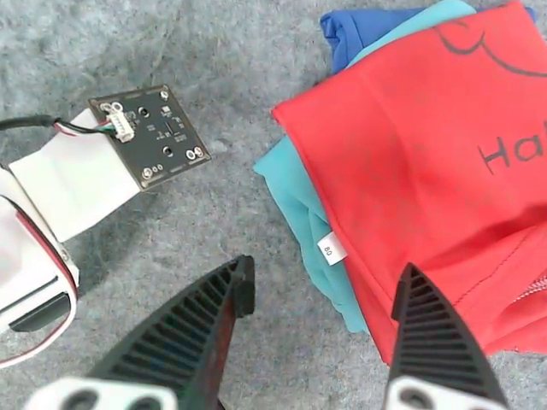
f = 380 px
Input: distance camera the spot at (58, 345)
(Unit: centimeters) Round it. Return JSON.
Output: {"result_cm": 23}
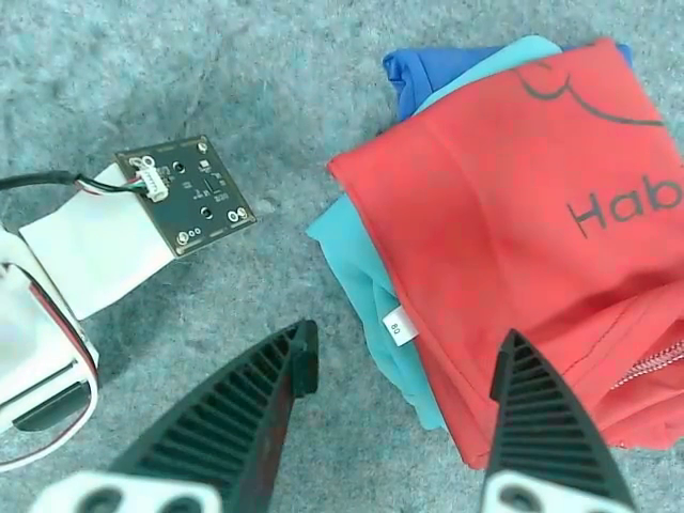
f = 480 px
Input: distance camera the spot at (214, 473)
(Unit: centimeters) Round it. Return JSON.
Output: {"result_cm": 8}
